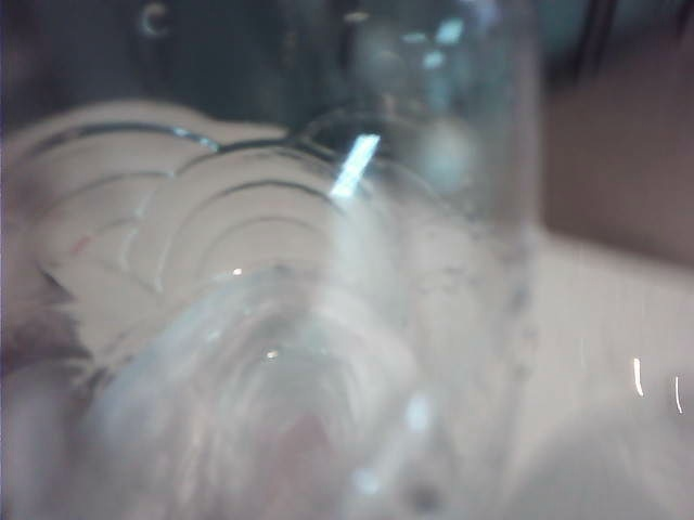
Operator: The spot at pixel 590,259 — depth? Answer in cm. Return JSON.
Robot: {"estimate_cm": 35.9}
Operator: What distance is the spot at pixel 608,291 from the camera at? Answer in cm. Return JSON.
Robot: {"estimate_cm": 32.9}
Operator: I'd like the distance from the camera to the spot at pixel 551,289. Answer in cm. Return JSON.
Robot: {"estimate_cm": 33.1}
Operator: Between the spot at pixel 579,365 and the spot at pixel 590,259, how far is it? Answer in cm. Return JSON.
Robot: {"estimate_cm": 11.1}
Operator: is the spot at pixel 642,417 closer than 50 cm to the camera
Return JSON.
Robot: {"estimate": true}
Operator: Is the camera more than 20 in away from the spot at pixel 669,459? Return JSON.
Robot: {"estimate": false}
